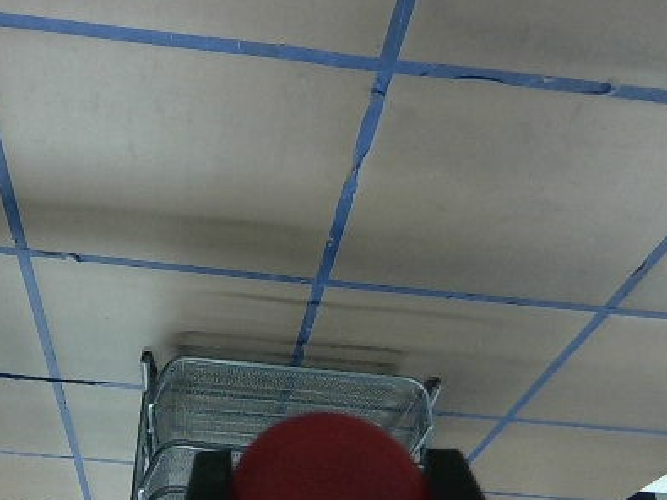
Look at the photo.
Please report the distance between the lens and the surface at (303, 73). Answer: 0.451 m
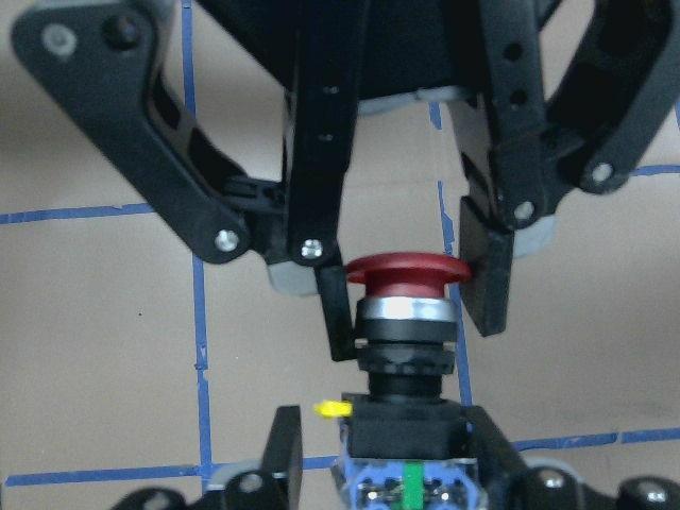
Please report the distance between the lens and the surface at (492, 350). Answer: 0.453 m
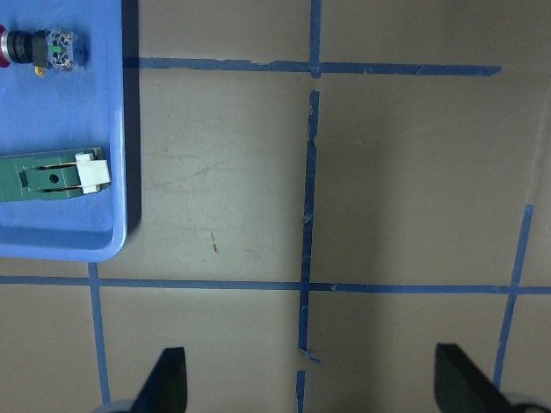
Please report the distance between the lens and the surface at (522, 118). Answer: 0.417 m
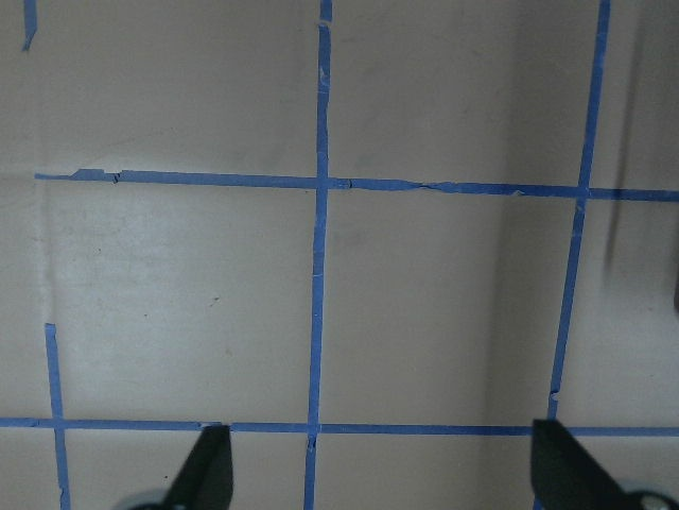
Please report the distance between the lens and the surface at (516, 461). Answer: 0.502 m
